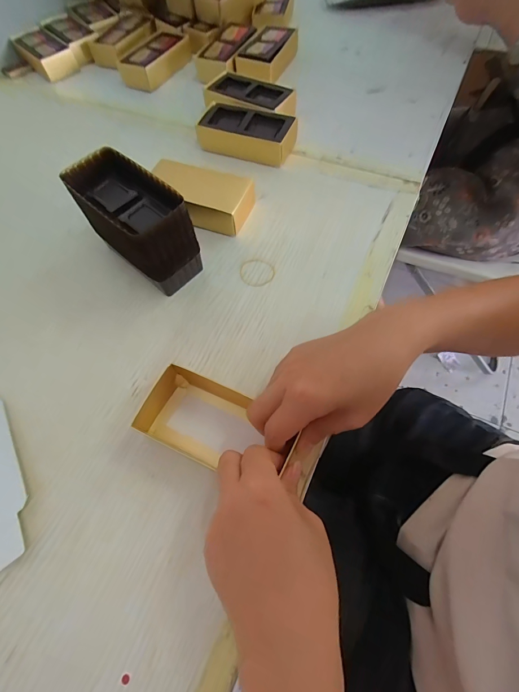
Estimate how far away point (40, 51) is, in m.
0.529
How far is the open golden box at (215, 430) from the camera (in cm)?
25.4
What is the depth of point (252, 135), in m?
0.396
